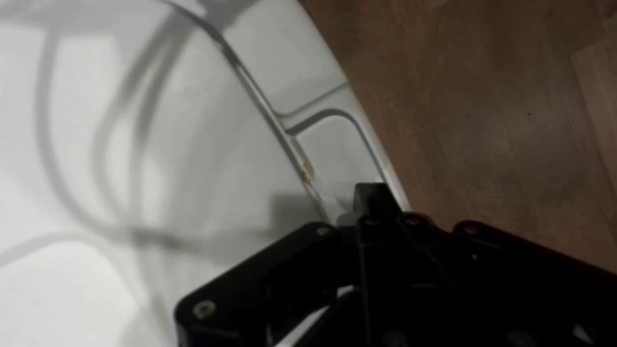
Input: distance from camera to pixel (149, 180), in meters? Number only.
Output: 0.174
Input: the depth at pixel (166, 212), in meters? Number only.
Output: 0.176
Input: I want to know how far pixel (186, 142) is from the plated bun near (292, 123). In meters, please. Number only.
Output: Plated bun not found
